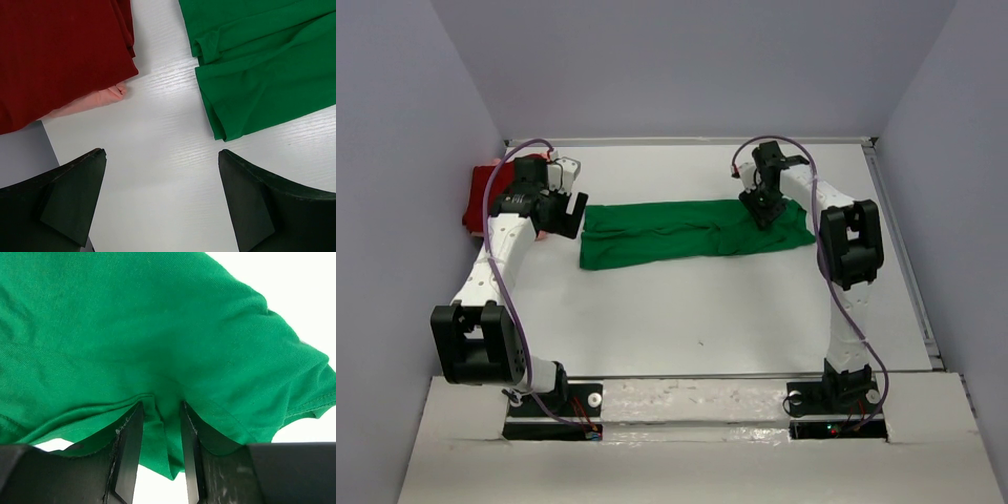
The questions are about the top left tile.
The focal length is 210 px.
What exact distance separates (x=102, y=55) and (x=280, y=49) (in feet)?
0.65

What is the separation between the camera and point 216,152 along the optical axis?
29.4cm

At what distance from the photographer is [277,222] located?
2.67 inches

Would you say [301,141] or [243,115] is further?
[301,141]

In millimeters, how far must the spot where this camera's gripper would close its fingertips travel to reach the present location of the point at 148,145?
165

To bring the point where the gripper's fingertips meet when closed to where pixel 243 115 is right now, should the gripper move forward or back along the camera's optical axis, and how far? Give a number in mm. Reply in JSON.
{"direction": "forward", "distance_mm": 92}

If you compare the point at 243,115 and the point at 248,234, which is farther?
the point at 243,115

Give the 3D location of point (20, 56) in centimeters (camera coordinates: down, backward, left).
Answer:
(-8.7, -24.5, 18.0)

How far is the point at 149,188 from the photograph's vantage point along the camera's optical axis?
1.082 feet

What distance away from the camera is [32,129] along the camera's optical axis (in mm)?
347

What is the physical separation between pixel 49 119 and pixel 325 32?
0.40 meters

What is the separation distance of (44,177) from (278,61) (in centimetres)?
26.5

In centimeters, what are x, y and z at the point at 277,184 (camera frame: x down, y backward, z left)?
(2.2, -8.0, -4.2)

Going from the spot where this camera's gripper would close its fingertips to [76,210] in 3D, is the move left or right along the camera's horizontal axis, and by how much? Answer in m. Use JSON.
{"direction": "left", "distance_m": 0.041}

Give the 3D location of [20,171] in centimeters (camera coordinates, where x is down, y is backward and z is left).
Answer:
(6.7, -31.8, 23.3)

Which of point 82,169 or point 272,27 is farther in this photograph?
point 272,27

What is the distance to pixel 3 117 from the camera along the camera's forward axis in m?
0.27

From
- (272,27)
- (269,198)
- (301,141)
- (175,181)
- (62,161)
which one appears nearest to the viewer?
(269,198)

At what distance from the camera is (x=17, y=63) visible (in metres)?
0.25

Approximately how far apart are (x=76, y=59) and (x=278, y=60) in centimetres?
24.1

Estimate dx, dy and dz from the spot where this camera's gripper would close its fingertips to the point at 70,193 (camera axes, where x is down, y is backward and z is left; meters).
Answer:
(0.014, 0.053, 0.041)

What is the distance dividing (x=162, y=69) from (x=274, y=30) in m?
0.14

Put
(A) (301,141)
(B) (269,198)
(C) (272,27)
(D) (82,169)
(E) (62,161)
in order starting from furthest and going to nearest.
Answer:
(E) (62,161) > (A) (301,141) > (C) (272,27) > (D) (82,169) > (B) (269,198)

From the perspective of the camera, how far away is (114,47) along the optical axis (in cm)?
23.4

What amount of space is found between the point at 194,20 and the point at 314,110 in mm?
183

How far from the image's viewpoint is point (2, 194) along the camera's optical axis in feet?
0.22

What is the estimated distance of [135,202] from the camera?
34.2cm
